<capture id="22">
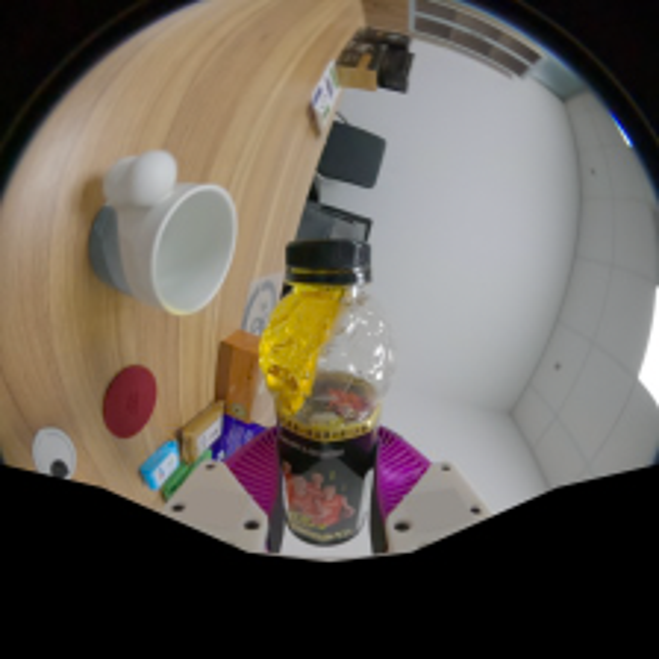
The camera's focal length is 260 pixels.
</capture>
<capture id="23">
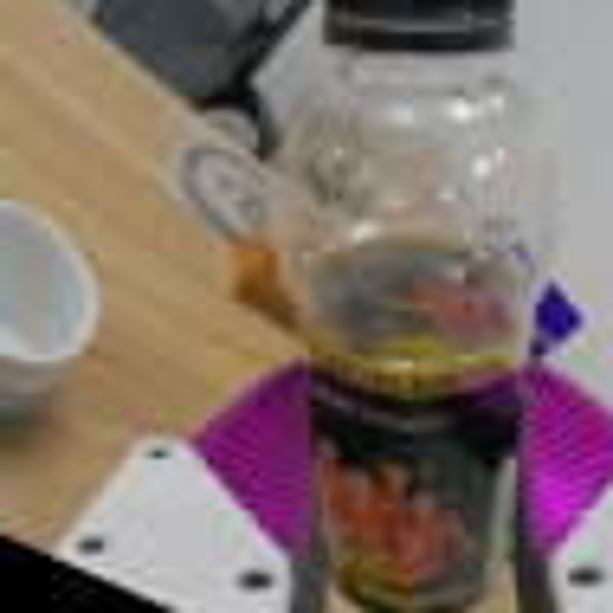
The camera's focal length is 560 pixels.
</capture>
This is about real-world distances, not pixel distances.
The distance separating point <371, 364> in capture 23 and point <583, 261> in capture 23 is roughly 109.8 cm.
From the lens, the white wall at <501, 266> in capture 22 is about 148.3 cm away.
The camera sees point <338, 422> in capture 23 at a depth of 11.2 cm.
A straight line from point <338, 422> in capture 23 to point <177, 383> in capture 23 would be 30.2 cm long.
